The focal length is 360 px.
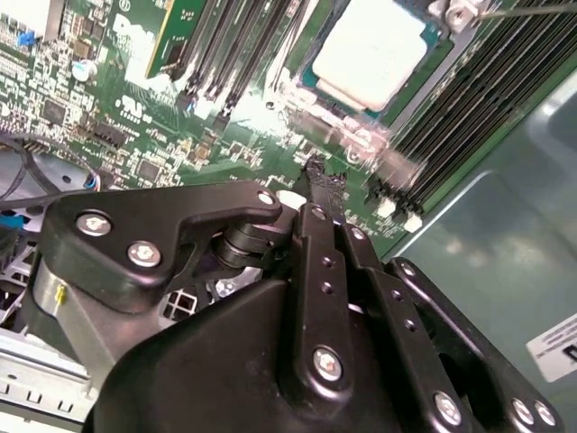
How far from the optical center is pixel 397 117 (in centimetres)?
19.0

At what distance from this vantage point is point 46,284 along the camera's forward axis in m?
0.072

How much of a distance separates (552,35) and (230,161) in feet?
0.563

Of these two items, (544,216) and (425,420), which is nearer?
(425,420)

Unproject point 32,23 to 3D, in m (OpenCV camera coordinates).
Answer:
(-0.120, -0.090, 0.166)

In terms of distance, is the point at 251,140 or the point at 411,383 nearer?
the point at 411,383

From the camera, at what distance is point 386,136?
0.195 meters

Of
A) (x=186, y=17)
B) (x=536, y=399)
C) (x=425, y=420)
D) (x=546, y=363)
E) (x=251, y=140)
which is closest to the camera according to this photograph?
(x=425, y=420)

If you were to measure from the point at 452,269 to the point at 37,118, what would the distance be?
24.6 centimetres

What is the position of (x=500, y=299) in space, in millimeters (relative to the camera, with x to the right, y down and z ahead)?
(95, 38, 157)

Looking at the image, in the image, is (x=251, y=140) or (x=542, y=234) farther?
(x=251, y=140)

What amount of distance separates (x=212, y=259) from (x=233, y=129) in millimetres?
111

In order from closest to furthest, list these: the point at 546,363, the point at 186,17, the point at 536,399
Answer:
the point at 536,399 < the point at 546,363 < the point at 186,17

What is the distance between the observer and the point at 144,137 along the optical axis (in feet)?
0.675

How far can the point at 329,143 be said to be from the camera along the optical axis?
0.665 feet

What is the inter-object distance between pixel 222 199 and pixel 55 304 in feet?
0.155

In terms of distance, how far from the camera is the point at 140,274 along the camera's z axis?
0.217ft

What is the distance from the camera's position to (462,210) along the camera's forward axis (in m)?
0.204

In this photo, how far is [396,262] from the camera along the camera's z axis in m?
0.121

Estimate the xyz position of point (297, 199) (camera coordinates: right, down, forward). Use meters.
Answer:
(0.004, -0.006, 0.138)

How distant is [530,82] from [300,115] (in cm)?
11.6

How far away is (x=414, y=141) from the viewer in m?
0.196

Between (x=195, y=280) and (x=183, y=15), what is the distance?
0.114m
